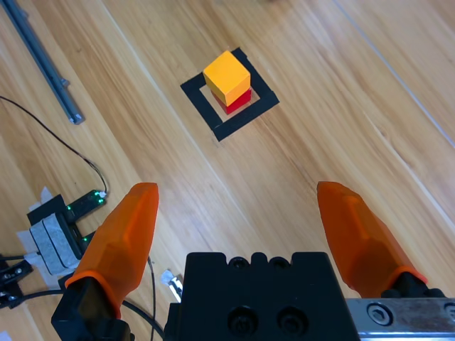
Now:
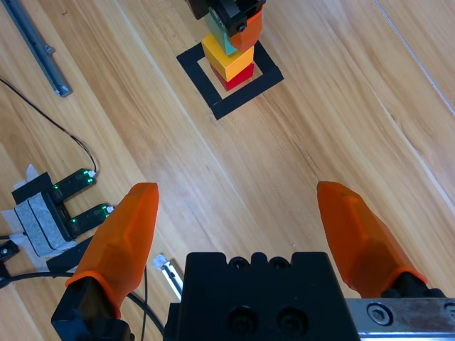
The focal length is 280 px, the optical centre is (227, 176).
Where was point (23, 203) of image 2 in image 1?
[38, 224]
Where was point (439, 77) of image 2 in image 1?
[423, 96]
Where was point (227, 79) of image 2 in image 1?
[227, 104]
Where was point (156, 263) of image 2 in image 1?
[163, 279]
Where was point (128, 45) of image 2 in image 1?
[136, 76]
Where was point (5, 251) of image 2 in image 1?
[19, 270]
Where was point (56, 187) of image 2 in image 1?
[69, 208]
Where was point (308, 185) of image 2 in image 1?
[307, 200]
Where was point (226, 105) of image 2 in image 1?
[227, 127]
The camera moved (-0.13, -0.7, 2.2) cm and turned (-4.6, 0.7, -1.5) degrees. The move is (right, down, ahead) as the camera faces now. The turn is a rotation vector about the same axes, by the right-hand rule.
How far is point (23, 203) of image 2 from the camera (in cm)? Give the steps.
Match in image 1: (38, 224)
Lens distortion: small
Without the rotation = (38, 224) rotated by (4.6, -0.7, 1.5) degrees = (34, 196)
Shift in x = 34 - 23 = 11 px
Pixels from centre = 34 - 227 = -193 px
Depth = (focal length * move right - pixels from centre * move ahead) / shift = (280 * (-0.13) - (-193) * 2.2) / 11 = (-36.4 - (-424.6)) / 11 = 388.2 / 11 = 35.3 cm
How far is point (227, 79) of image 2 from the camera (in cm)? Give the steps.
Match in image 1: (227, 104)
Lens distortion: small
Without the rotation = (227, 104) rotated by (4.6, -0.7, 1.5) degrees = (226, 79)
Shift in x = 226 - 227 = -1 px, too small to triangulate
Estimated depth ≈ 31.6 cm
